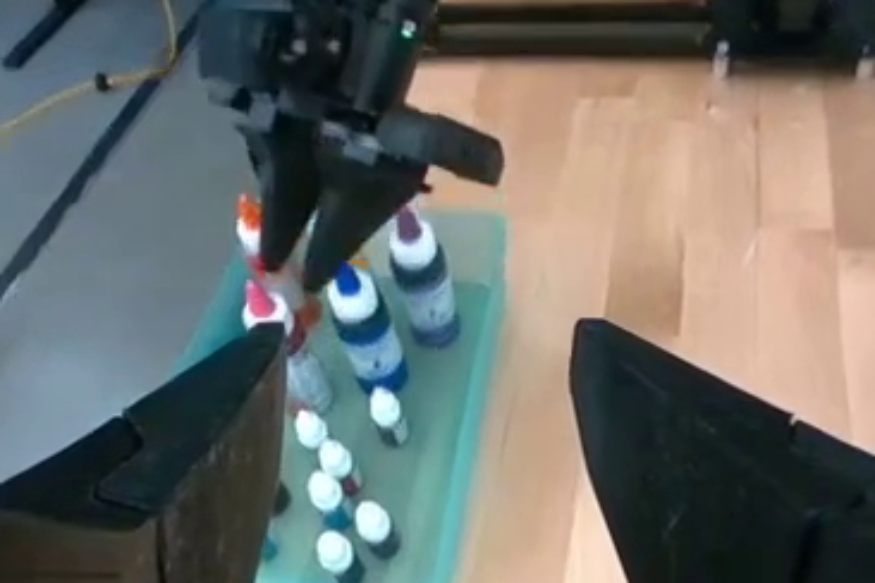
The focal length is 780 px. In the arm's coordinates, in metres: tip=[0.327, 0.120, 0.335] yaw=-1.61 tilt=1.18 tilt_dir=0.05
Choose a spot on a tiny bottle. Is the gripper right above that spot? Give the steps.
Tiny bottle: pixel (374, 524)
Going straight down, the gripper lands: below the picture
Error right in the picture ≈ -0.076 m
Error up in the picture ≈ 0.126 m
Picture right, in the arm's axes = (cos(yaw), sin(yaw)) = (cos(-1.61), sin(-1.61)) = (-0.039, -0.999)
Picture up, in the arm's axes = (-sin(yaw), cos(yaw)) = (0.999, -0.039)
Move = error right × picture right + error up × picture up = -0.076 × (-0.039, -0.999) + 0.126 × (0.999, -0.039) = (0.129, 0.071) m
New position = tip + move = (0.327, 0.120) + (0.129, 0.071) = (0.456, 0.191) m
Length of the move = √(0.129² + 0.071²) = 0.147 m
Lined up (within 0.02 m)? 0.147 ≥ 0.02, so no
